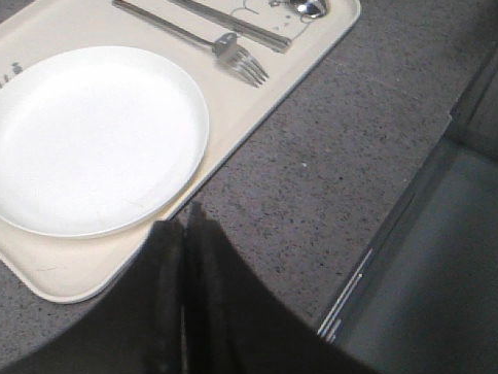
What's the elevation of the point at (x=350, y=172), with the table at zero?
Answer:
Around 0.0cm
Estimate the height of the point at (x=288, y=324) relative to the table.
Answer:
Around 23.6cm
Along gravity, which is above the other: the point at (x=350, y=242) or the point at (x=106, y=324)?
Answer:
The point at (x=106, y=324)
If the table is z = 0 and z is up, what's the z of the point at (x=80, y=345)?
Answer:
Around 24.4cm
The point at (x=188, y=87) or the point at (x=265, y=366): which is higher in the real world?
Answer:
The point at (x=265, y=366)
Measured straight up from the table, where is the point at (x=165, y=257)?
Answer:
Around 22.1cm
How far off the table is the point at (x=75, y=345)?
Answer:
Around 24.4cm
